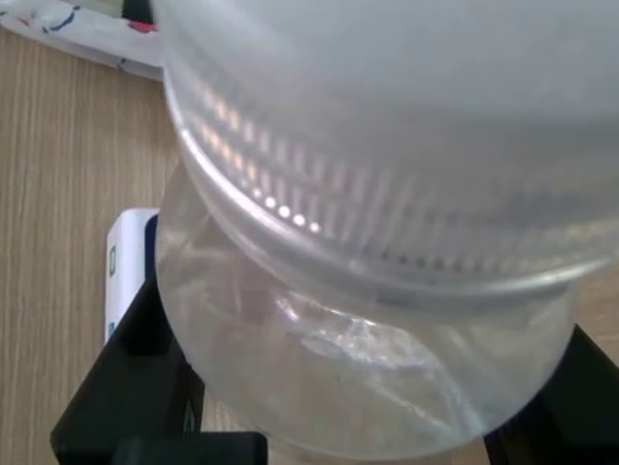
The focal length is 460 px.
is the spot at pixel [57, 164] further away than 20 cm from cam
Options: No | Yes
Yes
Is the spot at pixel [29, 13] out past 55 cm from the camera?
Options: No | Yes
No
please estimate depth for the spot at pixel [42, 59]
Options: 31.0 cm | 65.1 cm
31.0 cm
Would the spot at pixel [71, 184] be more than 60 cm from the camera in this shot?
Options: No | Yes
No
Where along the depth axis is the spot at pixel [29, 68], counting from the camera?
Options: 45.5 cm | 30.4 cm
30.4 cm
Depth of the spot at pixel [85, 258] from the viewer?
Options: 46.4 cm | 28.4 cm
28.4 cm
How far back from the lens is the spot at pixel [15, 135]?
Options: 6.8 cm | 3.3 cm | 13.9 cm | 28.6 cm
28.6 cm
